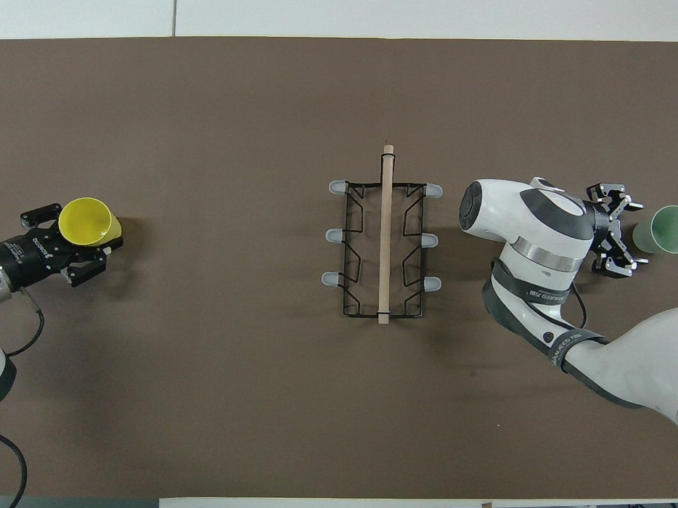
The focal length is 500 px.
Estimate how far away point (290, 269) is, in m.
0.853
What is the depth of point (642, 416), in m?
0.820
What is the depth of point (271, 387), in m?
0.837
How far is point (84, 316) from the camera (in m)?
0.842
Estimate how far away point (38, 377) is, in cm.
83.0
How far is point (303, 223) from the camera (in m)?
0.866
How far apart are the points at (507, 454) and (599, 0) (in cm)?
82.4
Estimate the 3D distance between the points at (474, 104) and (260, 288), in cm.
49.4
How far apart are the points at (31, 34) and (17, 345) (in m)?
0.561
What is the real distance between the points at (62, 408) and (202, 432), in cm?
23.5
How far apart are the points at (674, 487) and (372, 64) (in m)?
0.879
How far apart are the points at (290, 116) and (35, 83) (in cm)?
46.1
